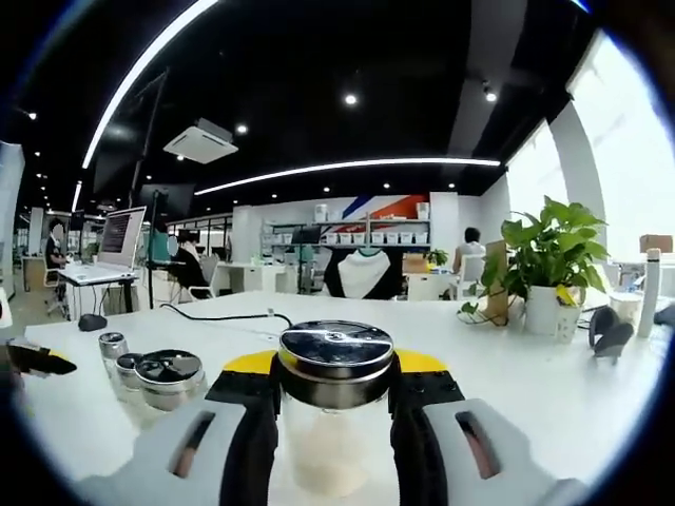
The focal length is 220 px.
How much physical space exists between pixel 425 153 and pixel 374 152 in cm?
95.7

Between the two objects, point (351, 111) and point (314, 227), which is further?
point (314, 227)

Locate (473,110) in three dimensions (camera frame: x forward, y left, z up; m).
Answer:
(2.096, -1.838, 1.917)

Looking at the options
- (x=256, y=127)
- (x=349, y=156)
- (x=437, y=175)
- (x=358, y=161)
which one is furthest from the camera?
(x=437, y=175)

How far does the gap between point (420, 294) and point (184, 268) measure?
2681 mm

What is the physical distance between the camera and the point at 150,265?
4.489 ft

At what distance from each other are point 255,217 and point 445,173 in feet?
15.788

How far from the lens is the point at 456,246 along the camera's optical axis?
440.6 cm

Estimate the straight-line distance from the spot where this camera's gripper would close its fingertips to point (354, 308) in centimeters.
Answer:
73.8

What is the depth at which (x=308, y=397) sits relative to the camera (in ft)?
0.260

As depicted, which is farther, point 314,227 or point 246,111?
point 314,227

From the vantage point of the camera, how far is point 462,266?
2.019 m

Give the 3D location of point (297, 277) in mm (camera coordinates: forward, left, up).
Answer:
(4209, 723, -472)

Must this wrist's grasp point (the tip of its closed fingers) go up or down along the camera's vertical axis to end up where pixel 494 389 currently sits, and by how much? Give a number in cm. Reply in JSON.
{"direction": "down", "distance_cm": 14.9}

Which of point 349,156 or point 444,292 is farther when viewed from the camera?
point 349,156

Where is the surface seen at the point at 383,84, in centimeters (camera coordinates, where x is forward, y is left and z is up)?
(201.5, -55.7, 196.9)

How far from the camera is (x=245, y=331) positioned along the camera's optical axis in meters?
0.513

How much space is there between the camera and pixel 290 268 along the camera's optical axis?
4086 millimetres

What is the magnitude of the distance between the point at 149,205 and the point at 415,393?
2.182m

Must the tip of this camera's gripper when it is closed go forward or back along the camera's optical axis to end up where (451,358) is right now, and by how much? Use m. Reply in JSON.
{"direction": "forward", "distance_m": 0.228}

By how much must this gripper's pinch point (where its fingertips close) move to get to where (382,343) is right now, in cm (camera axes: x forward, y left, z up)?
(-3.3, -1.0, 1.4)

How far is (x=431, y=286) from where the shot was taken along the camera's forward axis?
97.12 inches

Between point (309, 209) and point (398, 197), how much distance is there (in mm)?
2253

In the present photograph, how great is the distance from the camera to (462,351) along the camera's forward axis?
380mm

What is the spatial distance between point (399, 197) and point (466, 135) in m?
2.494

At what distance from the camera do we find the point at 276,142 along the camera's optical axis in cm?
342.9

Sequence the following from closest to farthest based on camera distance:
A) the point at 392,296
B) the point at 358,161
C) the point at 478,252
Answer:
the point at 392,296, the point at 478,252, the point at 358,161
